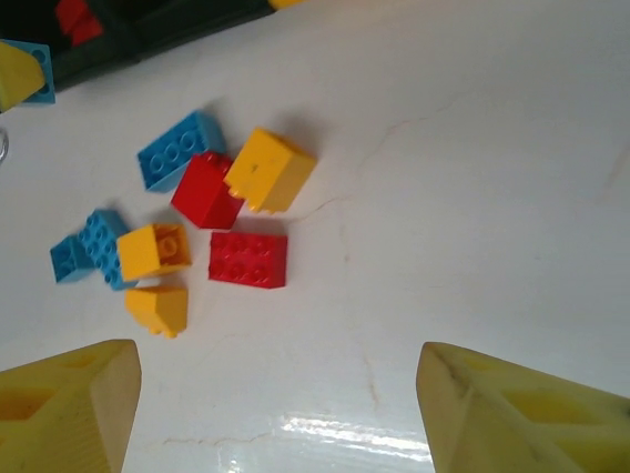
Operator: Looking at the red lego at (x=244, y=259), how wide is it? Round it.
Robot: Around 3 centimetres
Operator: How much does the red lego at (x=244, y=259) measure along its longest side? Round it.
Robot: Around 5 centimetres
